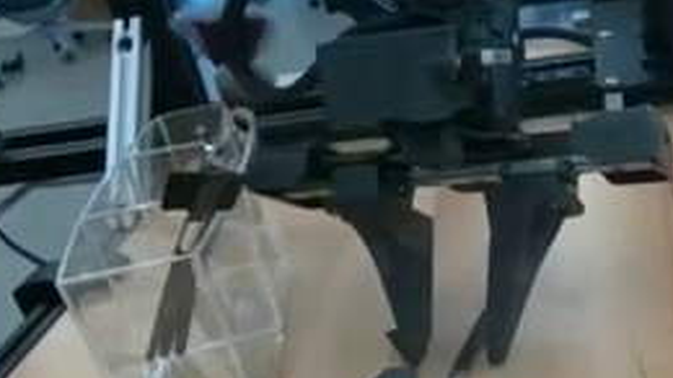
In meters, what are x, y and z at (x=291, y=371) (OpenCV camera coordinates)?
(-0.019, 0.081, 0.378)

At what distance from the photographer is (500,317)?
13.37 inches

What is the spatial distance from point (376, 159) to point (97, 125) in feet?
1.400

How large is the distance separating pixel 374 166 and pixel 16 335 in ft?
0.777

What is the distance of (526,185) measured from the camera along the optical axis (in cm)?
33.2

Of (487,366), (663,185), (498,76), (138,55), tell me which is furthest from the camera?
(138,55)

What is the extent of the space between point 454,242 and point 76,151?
353mm

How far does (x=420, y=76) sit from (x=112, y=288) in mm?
148

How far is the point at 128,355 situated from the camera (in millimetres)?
363

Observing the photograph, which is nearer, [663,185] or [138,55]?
[663,185]

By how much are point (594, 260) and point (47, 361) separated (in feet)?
0.897

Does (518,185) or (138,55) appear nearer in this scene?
(518,185)

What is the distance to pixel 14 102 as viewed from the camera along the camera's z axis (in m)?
3.929

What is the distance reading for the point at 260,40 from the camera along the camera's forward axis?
414mm

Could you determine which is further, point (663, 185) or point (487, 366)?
point (663, 185)

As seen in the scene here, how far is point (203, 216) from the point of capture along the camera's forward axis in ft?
1.016

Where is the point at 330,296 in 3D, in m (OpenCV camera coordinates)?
(-0.002, 0.054, 0.428)

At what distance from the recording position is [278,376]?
1.235 feet

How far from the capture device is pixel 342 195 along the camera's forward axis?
356 mm

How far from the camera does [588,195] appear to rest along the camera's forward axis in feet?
1.495

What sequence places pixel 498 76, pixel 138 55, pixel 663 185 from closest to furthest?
pixel 498 76 → pixel 663 185 → pixel 138 55

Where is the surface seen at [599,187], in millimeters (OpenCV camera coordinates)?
(149, -1, 462)

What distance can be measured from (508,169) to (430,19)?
68 mm
